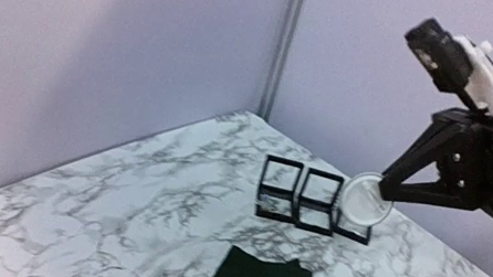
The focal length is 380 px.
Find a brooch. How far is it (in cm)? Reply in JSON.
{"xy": [364, 199], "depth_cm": 27.2}
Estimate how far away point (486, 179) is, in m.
0.239
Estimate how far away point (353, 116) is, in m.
0.829
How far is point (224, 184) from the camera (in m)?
0.678
